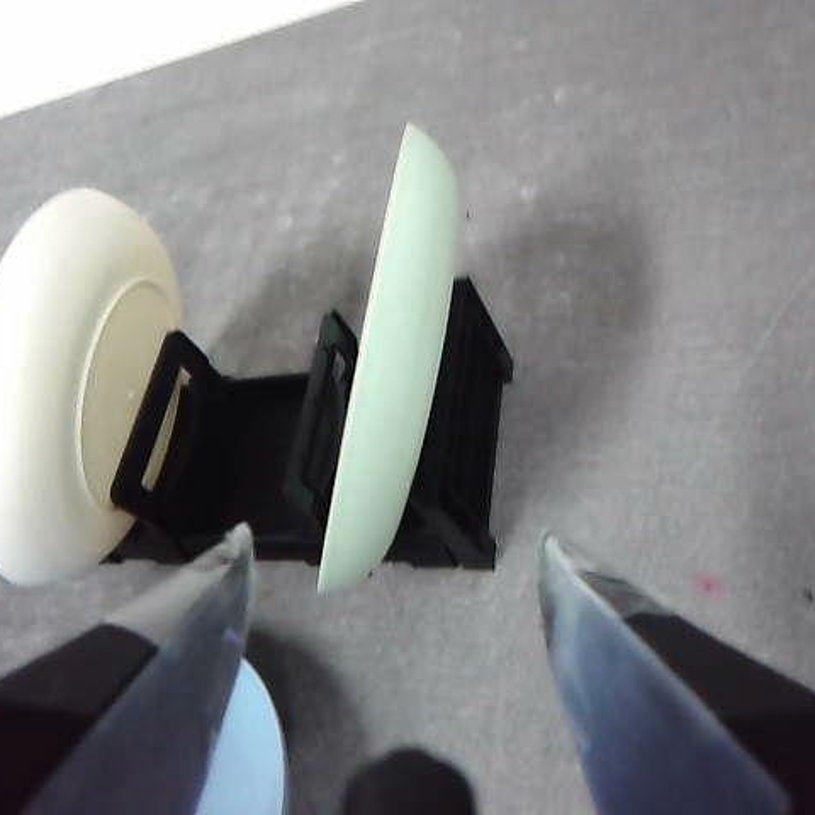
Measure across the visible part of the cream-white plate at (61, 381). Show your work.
Real size: about 18.3 cm
Edge pixels: (15, 583), (108, 193)
Size in pixels = sqrt((108 - 15)^2 + (583 - 193)^2) = 401 px
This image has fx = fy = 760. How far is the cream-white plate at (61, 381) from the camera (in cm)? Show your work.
Distance = focal length * real size / size in pixels = 760 * 18.3 / 401 = 34.7 cm
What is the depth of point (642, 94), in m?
0.48
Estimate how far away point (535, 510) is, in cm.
36.8
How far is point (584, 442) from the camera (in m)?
0.38
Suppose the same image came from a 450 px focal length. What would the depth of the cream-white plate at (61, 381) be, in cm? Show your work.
Distance = focal length * real size / size in pixels = 450 * 18.3 / 401 = 20.5 cm
